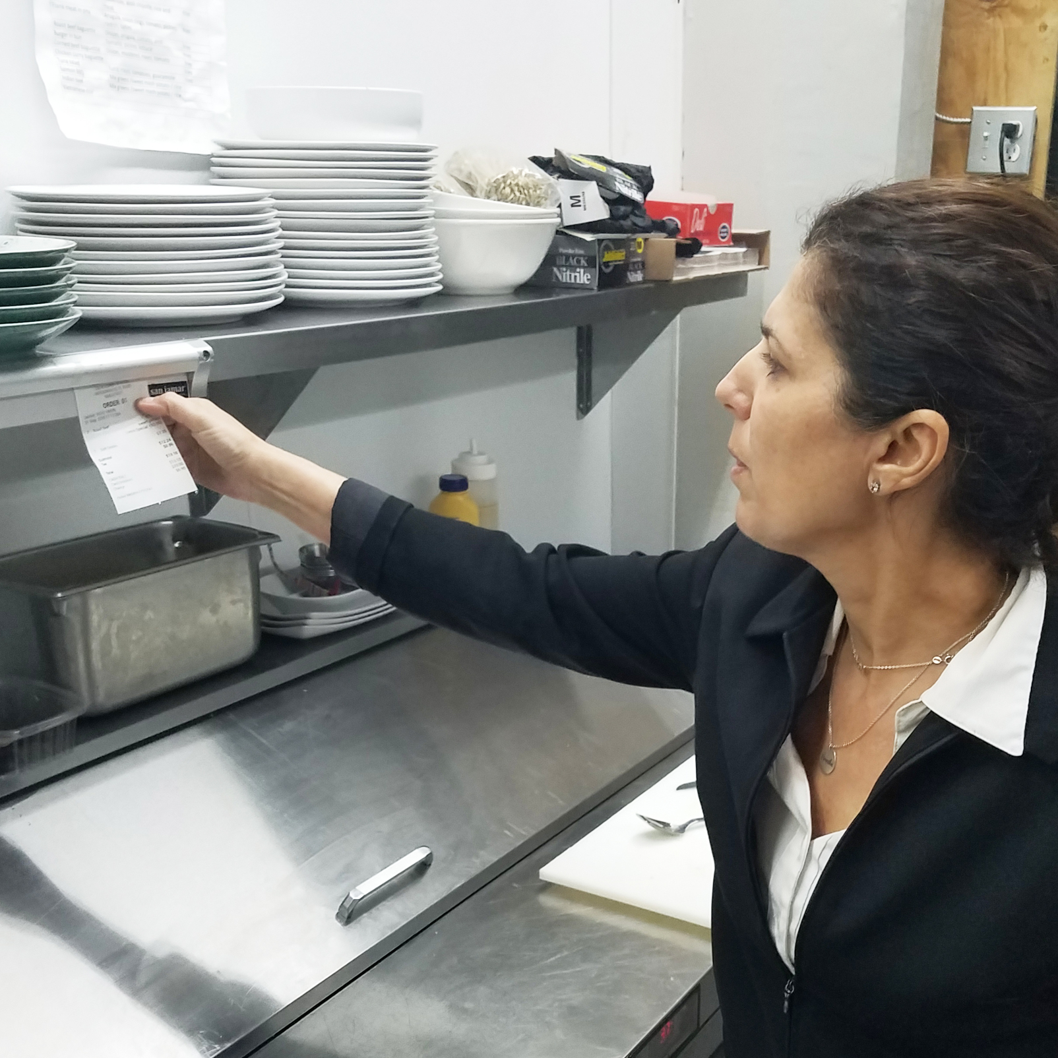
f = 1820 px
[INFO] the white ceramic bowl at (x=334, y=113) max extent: 0.18 m
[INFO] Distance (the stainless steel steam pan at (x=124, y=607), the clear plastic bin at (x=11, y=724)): 0.17 m
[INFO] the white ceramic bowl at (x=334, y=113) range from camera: 1.85 m
